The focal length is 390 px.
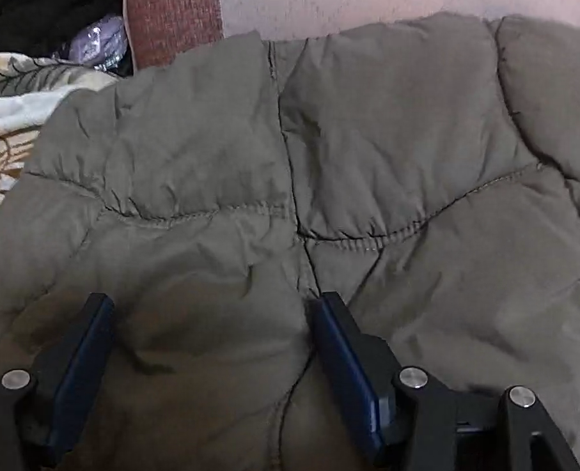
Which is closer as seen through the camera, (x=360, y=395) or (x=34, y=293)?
(x=360, y=395)

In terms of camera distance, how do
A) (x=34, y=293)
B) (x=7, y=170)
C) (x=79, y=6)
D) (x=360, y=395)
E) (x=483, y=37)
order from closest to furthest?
(x=360, y=395) < (x=34, y=293) < (x=483, y=37) < (x=7, y=170) < (x=79, y=6)

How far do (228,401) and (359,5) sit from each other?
32.3 cm

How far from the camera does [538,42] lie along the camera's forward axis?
0.430 ft

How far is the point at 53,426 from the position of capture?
5.9cm

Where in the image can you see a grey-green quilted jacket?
(410, 186)

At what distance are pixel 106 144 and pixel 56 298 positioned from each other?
0.223 feet

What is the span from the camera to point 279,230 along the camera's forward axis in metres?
0.13

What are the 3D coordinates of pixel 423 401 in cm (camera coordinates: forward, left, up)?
(7.0, -2.7, -3.3)

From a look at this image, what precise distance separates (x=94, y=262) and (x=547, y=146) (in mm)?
161

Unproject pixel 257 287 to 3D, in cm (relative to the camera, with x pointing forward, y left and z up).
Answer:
(11.5, 0.9, -1.5)

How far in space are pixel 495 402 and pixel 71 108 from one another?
200 millimetres

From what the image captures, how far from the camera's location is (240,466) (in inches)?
3.40

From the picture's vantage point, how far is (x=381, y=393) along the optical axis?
0.07 metres

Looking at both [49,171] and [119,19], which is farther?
[119,19]

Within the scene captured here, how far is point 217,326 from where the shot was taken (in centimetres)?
10.7

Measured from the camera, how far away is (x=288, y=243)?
0.13m

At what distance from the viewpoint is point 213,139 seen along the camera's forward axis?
13.7cm
